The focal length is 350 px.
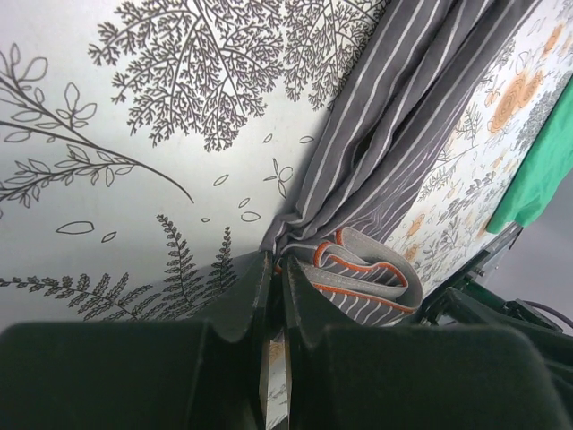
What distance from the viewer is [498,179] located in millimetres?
366

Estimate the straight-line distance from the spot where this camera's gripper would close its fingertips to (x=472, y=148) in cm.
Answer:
19.7

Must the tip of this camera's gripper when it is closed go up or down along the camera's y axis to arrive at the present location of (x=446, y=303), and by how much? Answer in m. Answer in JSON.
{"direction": "down", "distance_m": 0.099}

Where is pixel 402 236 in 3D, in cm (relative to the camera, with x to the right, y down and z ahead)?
(8.9, 1.3, 25.4)

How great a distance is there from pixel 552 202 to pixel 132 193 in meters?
0.729

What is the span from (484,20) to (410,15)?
0.107 ft

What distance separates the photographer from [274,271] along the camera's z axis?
0.146 meters

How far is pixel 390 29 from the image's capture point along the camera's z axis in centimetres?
12.1

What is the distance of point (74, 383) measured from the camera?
0.030 meters

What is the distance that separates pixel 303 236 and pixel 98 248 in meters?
0.078

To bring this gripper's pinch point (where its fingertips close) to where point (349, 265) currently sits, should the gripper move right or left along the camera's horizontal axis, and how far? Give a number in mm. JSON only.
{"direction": "right", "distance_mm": 32}

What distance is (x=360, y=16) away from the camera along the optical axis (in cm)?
11.8

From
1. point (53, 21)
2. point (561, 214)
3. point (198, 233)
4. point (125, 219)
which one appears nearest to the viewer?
point (53, 21)

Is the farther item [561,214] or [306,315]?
[561,214]

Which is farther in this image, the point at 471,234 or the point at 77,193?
the point at 471,234

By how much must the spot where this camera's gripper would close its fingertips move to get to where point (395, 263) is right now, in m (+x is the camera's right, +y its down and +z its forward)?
(0.058, 0.004, 0.022)

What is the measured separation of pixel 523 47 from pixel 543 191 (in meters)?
0.299

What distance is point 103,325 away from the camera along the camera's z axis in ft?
0.111

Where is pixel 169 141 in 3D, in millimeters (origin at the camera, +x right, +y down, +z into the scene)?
(-30, -21, 95)

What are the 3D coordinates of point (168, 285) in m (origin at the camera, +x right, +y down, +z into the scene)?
(-0.038, 0.023, 0.122)

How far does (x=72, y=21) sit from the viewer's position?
0.068 m

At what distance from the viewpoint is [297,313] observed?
83 millimetres

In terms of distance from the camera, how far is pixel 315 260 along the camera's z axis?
0.144 meters

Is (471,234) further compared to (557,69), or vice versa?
(471,234)

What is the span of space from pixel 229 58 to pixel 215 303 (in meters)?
0.065

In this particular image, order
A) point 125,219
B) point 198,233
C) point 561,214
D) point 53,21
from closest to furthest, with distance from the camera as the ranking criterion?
point 53,21
point 125,219
point 198,233
point 561,214

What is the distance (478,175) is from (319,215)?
233mm
